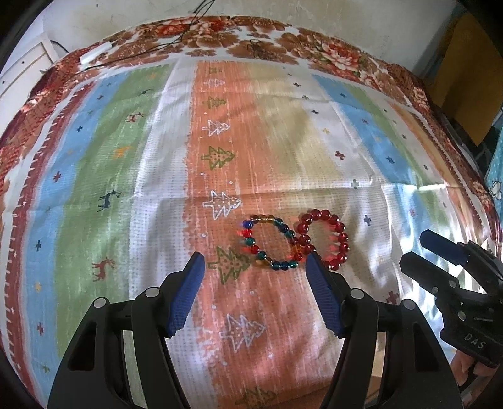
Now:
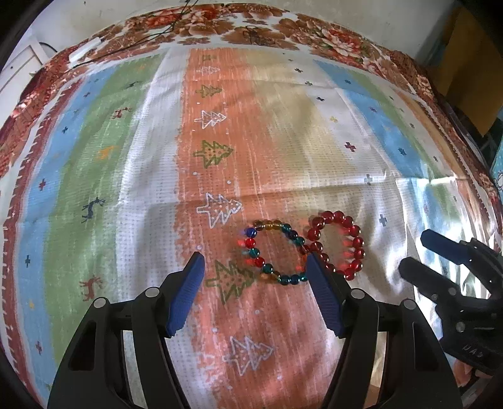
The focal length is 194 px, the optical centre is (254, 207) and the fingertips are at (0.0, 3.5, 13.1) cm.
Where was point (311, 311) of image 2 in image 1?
[299, 295]
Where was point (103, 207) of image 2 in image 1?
[120, 198]
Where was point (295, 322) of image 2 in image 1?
[285, 303]
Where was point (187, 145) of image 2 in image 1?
[195, 149]
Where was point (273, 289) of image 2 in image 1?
[266, 273]
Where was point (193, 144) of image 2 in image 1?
[200, 149]
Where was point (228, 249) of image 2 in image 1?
[228, 237]
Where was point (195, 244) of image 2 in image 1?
[200, 232]
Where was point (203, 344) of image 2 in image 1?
[203, 319]
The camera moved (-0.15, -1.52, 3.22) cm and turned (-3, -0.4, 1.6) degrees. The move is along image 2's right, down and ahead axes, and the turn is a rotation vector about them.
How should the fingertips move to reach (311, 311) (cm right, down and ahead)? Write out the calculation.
In image 1: (299, 295)
Lens distortion: too large to triangulate
Depth ≈ 15.2 cm
Right of the camera ≈ 5.1 cm
Down from the camera ≈ 9.4 cm
Offset = (right, down, depth) − fingertips = (5.1, 9.4, 15.2) − (0.0, 3.5, 13.1) = (5.1, 5.9, 2.1) cm
Between the fingers? no
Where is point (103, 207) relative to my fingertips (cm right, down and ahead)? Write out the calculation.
In image 1: (120, 198)
Lens distortion: too large to triangulate
Depth ≈ 15.7 cm
Right of the camera ≈ -15.8 cm
Down from the camera ≈ 0.0 cm
Offset = (right, down, depth) − fingertips = (-15.8, 0.0, 15.7) − (0.0, 3.5, 13.1) = (-15.8, -3.5, 2.6) cm
Between the fingers? no
